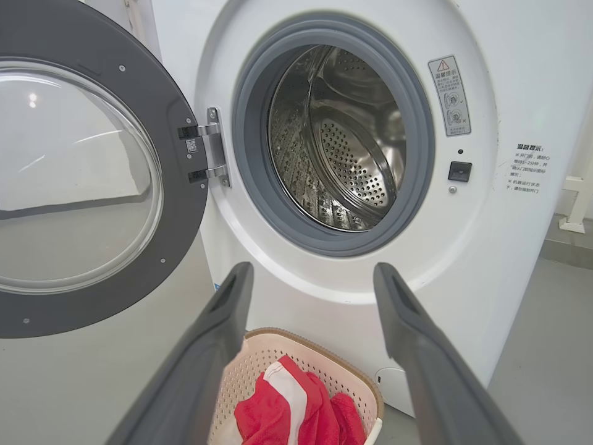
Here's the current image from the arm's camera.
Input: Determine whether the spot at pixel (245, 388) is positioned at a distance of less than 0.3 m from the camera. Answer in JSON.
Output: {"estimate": false}
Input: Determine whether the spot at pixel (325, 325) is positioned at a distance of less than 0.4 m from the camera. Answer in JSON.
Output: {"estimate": false}
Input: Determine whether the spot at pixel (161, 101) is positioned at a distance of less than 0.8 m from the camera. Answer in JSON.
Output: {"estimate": true}
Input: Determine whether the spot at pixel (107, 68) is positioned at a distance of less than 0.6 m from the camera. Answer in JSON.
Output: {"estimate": true}
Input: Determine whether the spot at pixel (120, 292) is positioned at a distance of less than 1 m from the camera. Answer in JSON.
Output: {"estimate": true}
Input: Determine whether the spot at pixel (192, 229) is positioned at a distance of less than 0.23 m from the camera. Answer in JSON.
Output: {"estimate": false}
